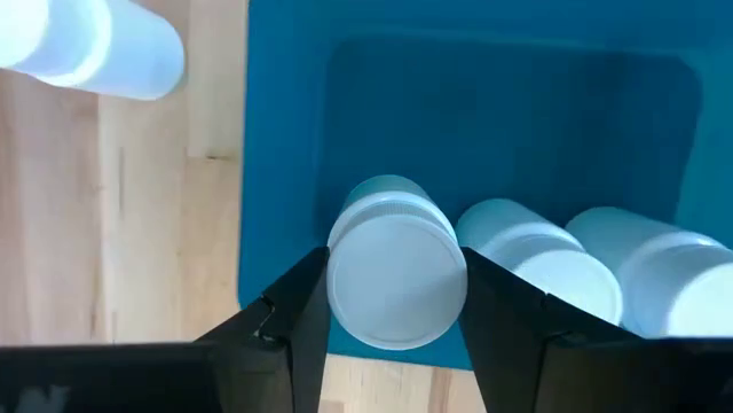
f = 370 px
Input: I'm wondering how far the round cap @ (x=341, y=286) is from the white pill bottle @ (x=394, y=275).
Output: Straight line: 14 mm.
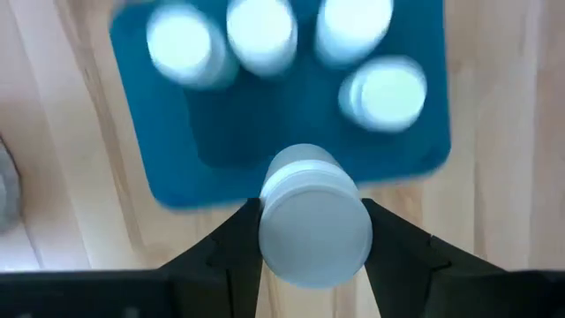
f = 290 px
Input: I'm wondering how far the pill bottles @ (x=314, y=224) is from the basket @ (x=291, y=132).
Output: Straight line: 154 mm.
